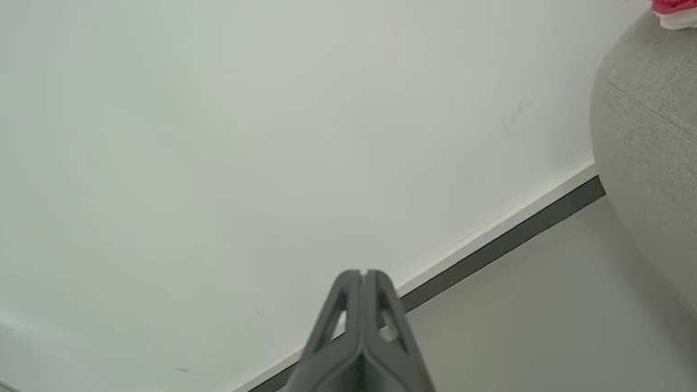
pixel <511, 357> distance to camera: 62.3 cm
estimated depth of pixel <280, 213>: 75.1 cm
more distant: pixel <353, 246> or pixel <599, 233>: pixel <353, 246>
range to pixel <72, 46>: 63.2 cm
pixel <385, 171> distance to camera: 70.9 cm
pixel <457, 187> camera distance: 71.9 cm
